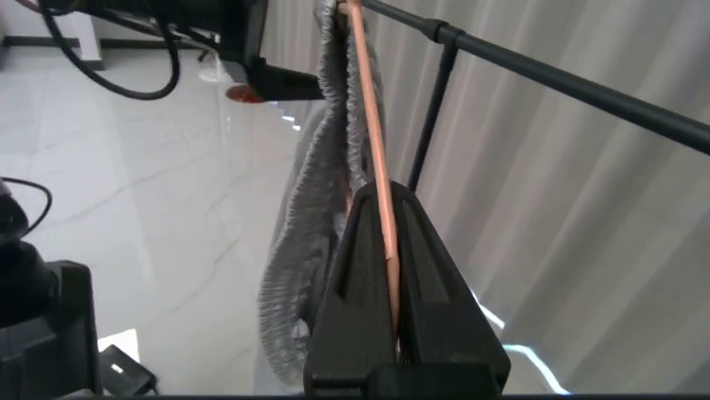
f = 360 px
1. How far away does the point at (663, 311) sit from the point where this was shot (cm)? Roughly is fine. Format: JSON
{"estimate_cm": 97}
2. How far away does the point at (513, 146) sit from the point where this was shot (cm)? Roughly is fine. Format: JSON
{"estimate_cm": 129}
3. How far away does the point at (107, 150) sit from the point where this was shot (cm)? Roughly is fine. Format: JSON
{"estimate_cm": 206}
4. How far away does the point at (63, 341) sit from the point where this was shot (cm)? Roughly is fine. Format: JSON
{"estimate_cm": 42}
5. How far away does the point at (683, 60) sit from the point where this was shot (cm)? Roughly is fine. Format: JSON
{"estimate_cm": 79}
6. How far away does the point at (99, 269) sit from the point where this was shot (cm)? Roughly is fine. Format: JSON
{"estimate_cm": 140}
